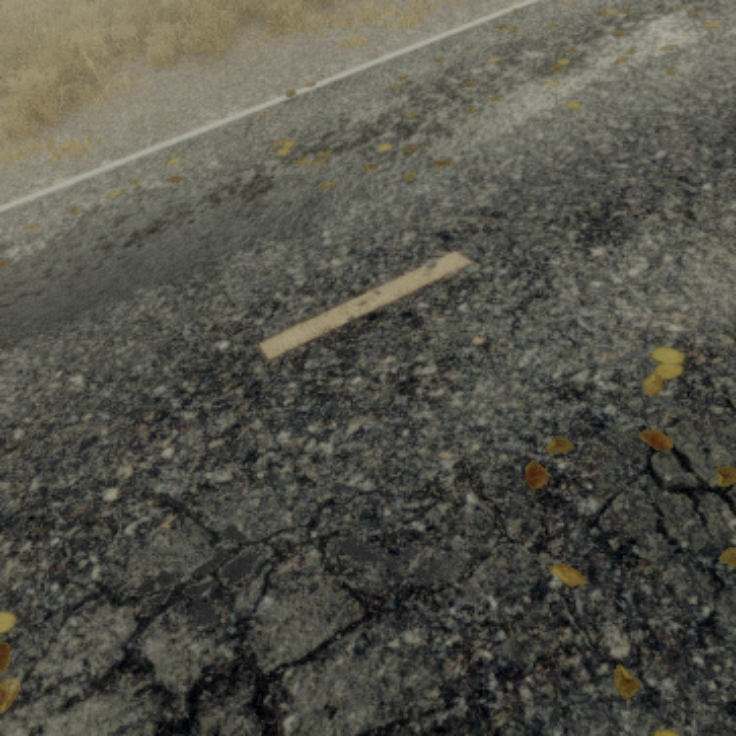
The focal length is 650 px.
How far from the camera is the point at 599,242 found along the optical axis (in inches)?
174

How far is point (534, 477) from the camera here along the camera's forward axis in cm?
320

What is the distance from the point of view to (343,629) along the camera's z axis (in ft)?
9.11

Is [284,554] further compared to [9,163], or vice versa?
[9,163]

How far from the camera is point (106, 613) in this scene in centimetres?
291

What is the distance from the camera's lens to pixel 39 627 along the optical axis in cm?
289

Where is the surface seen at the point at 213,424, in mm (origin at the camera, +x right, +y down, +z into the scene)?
(-895, 333, 3665)

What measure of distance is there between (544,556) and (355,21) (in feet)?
26.2

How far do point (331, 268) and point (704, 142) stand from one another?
292cm

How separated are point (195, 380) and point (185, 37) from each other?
669cm

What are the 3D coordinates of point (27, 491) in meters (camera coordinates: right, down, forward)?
(-1.91, 0.70, 3.46)

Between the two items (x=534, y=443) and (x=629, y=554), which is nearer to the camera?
(x=629, y=554)

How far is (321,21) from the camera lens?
896cm

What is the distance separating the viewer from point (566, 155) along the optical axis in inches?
206

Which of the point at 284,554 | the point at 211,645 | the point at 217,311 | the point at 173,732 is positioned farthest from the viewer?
the point at 217,311

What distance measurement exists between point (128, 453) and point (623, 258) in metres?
3.26

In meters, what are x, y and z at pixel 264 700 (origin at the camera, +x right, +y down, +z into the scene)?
(-0.43, 1.39, 2.60)

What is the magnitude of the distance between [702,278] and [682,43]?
3416 millimetres

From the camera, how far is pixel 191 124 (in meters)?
7.20

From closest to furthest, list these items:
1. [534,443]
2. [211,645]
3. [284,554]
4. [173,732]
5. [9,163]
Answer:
[173,732]
[211,645]
[284,554]
[534,443]
[9,163]

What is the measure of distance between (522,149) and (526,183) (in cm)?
52

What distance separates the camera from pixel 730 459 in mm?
3201

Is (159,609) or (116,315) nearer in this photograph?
(159,609)
